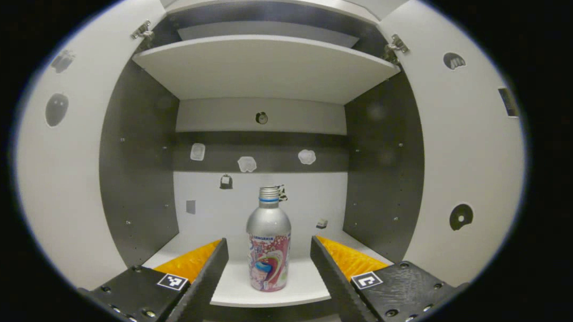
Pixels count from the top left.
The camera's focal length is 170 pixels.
Report the depth value at pixel (401, 211). [centimeters] Return JSON. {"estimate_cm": 24.3}
For this image, is pixel (315, 248) less than 30 cm away from the camera? Return JSON. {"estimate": true}
Tell me how far into the scene the open cabinet near (145, 146) sits, measured from the camera. [centimeters] Return JSON. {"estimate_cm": 23.4}
Locate the bottle with one point. Return JSON. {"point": [268, 242]}
